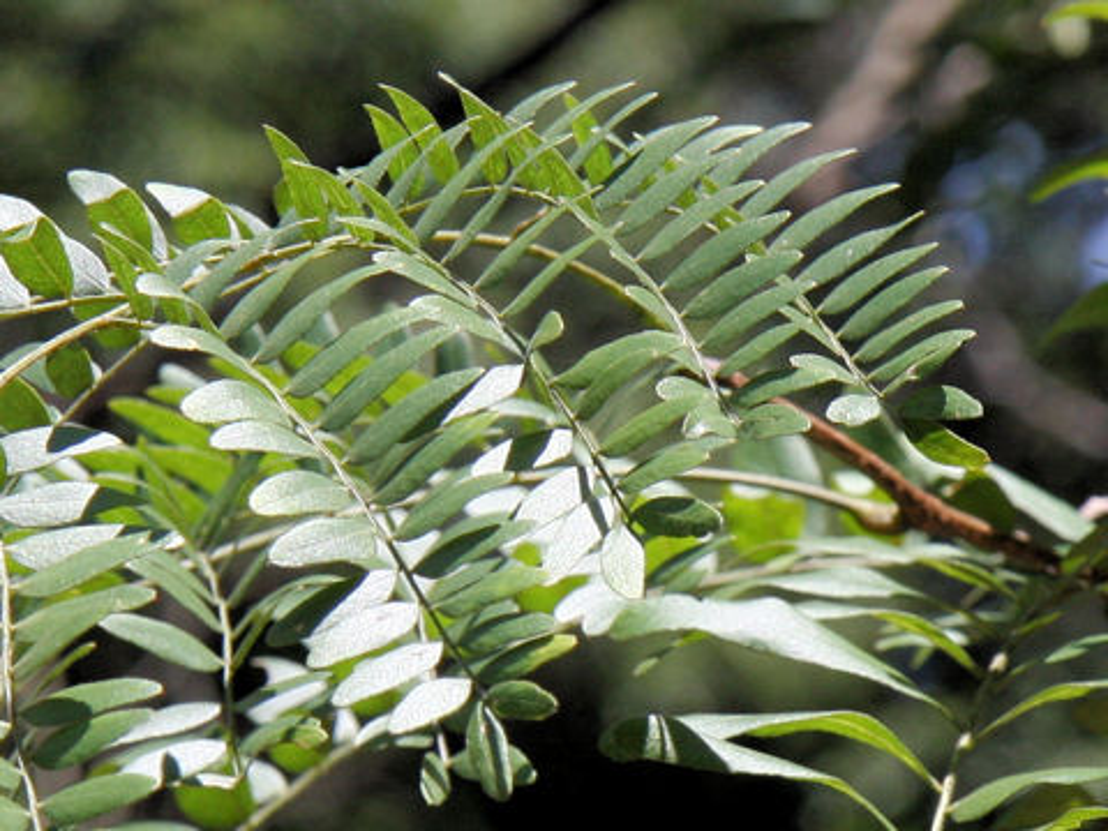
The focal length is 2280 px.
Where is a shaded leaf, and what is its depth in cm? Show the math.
Location: (162, 640)
Edges: (105, 619), (222, 665)
Size in pixels = √((222 − 105)² + (665 − 619)²) = 126 px
True size ≈ 2.5 cm
Distance from the camera = focal length × true size ÷ size in pixels = 2280 × 2.5 ÷ 126 = 45.2 cm
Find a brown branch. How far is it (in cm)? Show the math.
Location: (922, 499)
Edges: (721, 379), (1056, 575)
Size in pixels = √((1056 − 721)² + (575 − 379)²) = 388 px
True size ≈ 9.1 cm
Distance from the camera = focal length × true size ÷ size in pixels = 2280 × 9.1 ÷ 388 = 53.5 cm
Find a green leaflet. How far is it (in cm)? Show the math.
Location: (760, 633)
Edges: (629, 608), (926, 695)
Size in pixels = √((926 − 629)² + (695 − 608)²) = 309 px
True size ≈ 6.3 cm
Distance from the camera = focal length × true size ÷ size in pixels = 2280 × 6.3 ÷ 309 = 46.5 cm
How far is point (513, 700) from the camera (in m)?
0.391
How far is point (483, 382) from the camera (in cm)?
40.3
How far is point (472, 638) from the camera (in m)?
0.405
